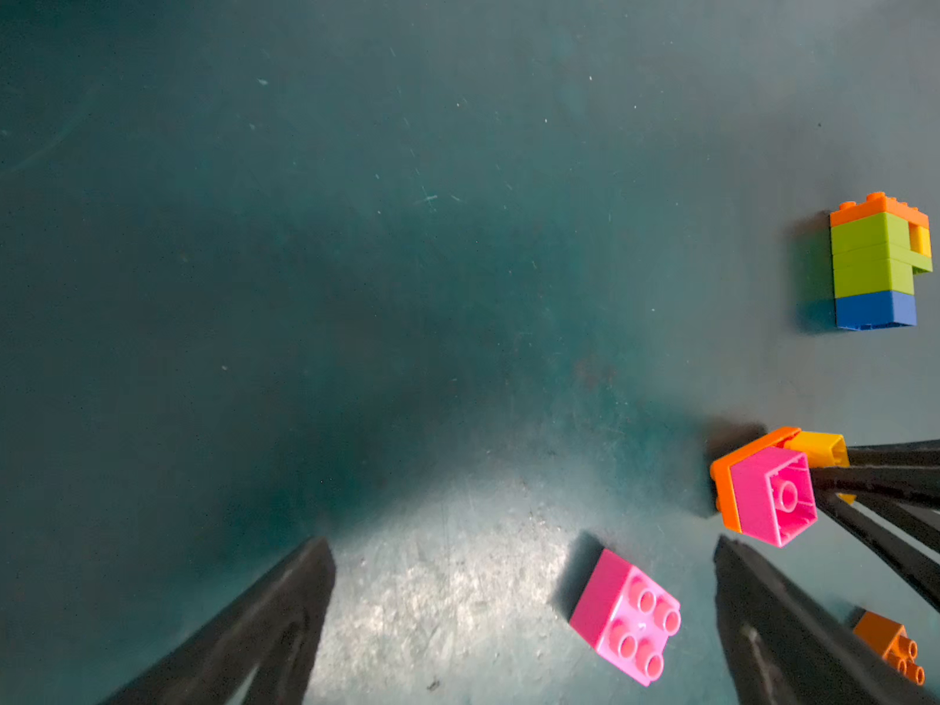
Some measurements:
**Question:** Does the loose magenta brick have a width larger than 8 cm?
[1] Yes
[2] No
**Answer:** 2

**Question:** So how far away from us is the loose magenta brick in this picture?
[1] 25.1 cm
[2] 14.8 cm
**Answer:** 2

